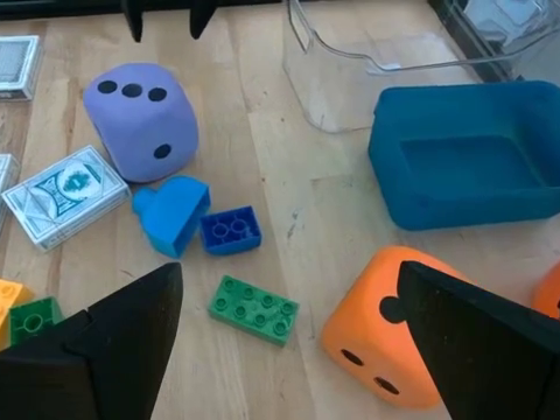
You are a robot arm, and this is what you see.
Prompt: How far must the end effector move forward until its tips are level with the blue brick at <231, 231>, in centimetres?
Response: That'd be 19.7 cm.

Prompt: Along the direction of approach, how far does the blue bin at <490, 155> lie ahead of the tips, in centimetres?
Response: 30.0 cm along the approach axis.

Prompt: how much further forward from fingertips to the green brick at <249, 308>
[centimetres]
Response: I'd say 14.7 cm.

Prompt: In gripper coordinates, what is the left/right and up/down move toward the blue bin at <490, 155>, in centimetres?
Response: To center the blue bin at <490, 155> on the tool axis, the gripper moves 24.3 cm right and 2.7 cm down.

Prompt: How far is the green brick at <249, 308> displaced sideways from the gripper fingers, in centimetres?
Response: It comes to 1.4 cm left.

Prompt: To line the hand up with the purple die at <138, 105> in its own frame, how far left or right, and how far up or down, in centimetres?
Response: Move the gripper 10.7 cm left and 3.0 cm up.

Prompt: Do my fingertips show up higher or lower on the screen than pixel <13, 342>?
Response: In the picture, the fingertips appear higher than pixel <13, 342>.

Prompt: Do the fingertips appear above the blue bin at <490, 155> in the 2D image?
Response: No.

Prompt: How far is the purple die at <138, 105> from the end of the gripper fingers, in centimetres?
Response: 25.4 cm from the fingertips.

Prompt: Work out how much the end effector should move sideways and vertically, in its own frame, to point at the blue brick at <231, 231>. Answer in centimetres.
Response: The alignment correction needed for the blue brick at <231, 231> in the gripper's frame is 2.9 cm left and 7.1 cm down.

